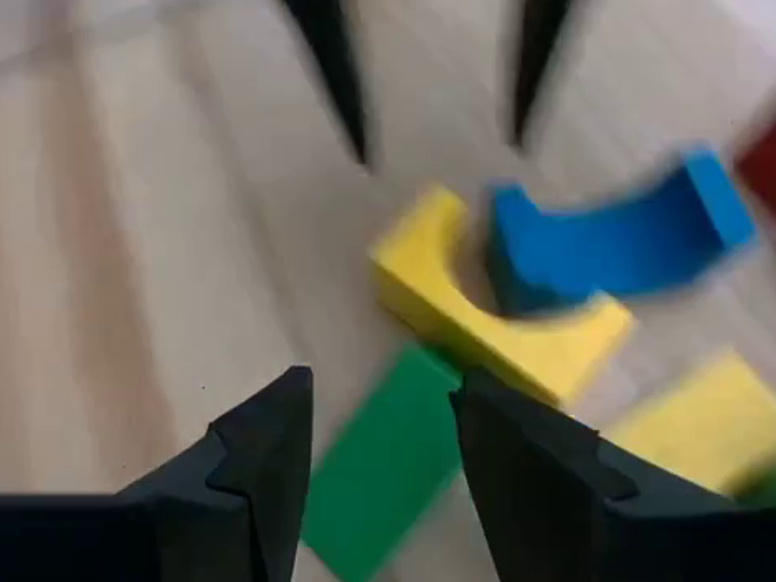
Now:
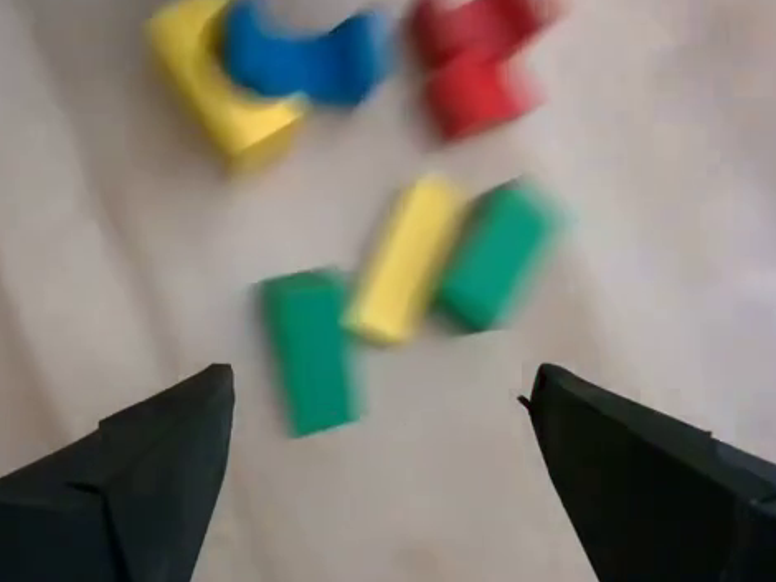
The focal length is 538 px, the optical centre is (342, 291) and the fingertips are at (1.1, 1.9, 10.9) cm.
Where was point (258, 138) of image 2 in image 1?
[577, 370]
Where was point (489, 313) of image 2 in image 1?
out of view
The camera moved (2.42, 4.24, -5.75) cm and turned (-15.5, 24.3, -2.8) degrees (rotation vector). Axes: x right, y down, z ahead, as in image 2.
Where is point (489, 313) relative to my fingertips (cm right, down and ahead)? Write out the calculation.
Match in image 1: out of view, so can't triangulate
Depth ≈ 21.1 cm
Right of the camera = (x - centre x) · depth / focal length = (489 - 342) · 21.1 / 538 = 5.8 cm
Down from the camera = (y - centre y) · depth / focal length = (313 - 291) · 21.1 / 538 = 0.9 cm
Offset = (right, down, depth) - fingertips = (5.8, 0.9, 21.1) - (1.1, 1.9, 10.9) = (4.7, -1.0, 10.2) cm
Would closing now pinch that exact spot? no
